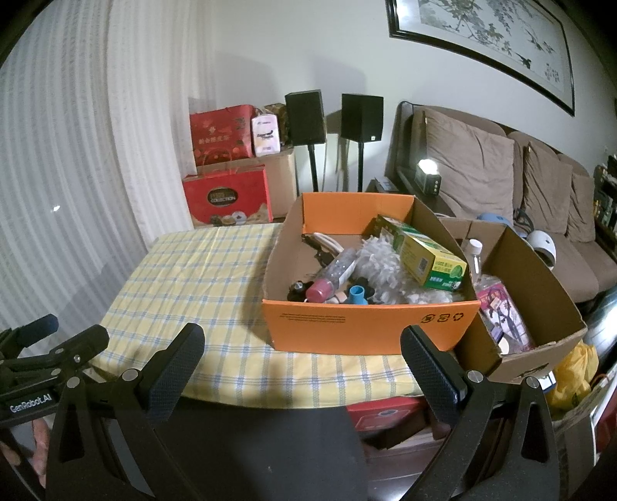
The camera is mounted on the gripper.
Question: Could you estimate how far the blue cap seen at (x=358, y=295) is from the camera?
Answer: 25.9 cm

Question: how far away is the stiff green carton seen at (x=428, y=258) from the camera in this shot
Answer: 25.0 cm

Question: I need to know: is the white fluffy duster seen at (x=380, y=270) nearer the camera than the spot at pixel (x=459, y=205) is?
Answer: yep

Question: distance from camera to the spot at pixel (x=449, y=119)?
Answer: 78.6 cm

Question: Next, the distance between the probably slippery bottle seen at (x=336, y=270) and the stiff green carton seen at (x=428, y=258).
Answer: 13.1 cm

Question: Depth-wise, the probably slippery bottle seen at (x=336, y=270) or the open orange box seen at (x=370, y=328): which comes first?
Answer: the open orange box

